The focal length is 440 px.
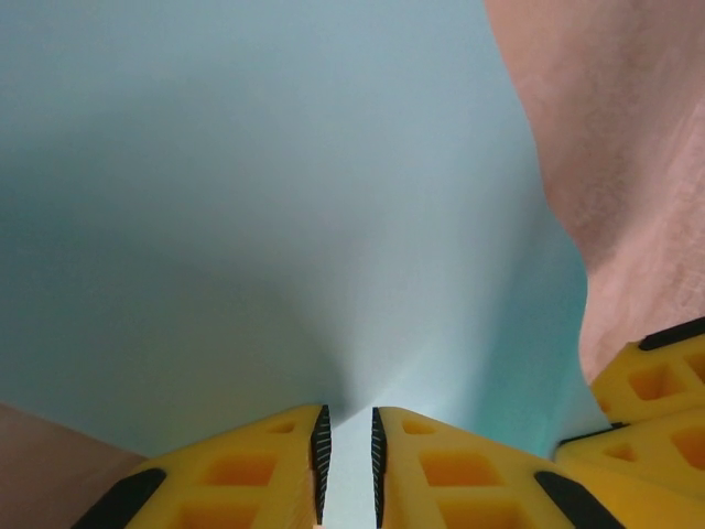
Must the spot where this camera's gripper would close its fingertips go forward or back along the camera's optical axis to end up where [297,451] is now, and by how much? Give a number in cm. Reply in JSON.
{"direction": "back", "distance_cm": 2.4}

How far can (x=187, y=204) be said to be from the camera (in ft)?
0.205

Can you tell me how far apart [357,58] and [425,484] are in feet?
0.221

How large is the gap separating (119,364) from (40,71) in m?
0.039

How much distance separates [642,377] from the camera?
0.356 feet

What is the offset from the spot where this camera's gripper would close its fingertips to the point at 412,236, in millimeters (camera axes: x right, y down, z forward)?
(14, -41, 1)

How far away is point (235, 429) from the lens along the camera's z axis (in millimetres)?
79

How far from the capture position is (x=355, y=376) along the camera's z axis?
0.097 metres

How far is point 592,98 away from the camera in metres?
0.124

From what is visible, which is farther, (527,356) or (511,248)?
(527,356)

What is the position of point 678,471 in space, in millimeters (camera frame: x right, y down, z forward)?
(66, 40, 85)

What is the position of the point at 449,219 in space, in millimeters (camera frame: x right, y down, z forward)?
(24, -11, 101)

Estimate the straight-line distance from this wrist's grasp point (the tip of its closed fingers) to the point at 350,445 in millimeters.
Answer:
14

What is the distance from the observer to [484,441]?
73 millimetres

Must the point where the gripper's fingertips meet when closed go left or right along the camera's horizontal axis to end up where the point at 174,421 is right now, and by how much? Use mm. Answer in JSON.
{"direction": "left", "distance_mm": 29}

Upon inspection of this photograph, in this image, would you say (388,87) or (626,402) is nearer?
(388,87)

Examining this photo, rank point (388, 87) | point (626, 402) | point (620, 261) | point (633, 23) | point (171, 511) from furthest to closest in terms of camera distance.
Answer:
1. point (620, 261)
2. point (633, 23)
3. point (626, 402)
4. point (388, 87)
5. point (171, 511)

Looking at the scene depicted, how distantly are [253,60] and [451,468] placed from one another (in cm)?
7.1

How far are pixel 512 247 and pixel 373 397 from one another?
0.188ft

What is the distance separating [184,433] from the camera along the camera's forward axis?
7.4 cm

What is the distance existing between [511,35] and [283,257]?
71mm

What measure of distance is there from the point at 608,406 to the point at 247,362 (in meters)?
0.087

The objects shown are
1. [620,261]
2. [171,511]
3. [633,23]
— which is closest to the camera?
[171,511]

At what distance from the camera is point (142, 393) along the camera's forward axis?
2.65 inches

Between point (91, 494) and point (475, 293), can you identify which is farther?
point (475, 293)

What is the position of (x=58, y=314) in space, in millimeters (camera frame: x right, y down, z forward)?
(-38, 6, 57)

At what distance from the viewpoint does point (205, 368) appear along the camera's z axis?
0.073 metres
